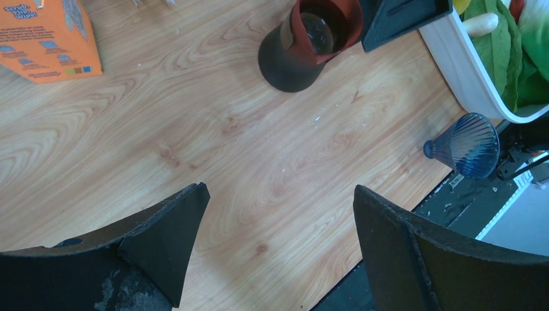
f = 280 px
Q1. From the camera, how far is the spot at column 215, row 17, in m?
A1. approximately 0.369 metres

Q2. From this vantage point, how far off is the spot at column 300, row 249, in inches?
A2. approximately 15.4 inches

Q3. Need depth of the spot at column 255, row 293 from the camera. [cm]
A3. approximately 37.1 centimetres

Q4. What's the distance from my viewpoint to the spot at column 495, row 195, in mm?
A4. approximately 499 millimetres

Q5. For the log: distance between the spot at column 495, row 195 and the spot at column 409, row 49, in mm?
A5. approximately 304 millimetres

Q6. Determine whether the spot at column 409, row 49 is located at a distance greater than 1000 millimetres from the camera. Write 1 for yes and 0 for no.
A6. 0

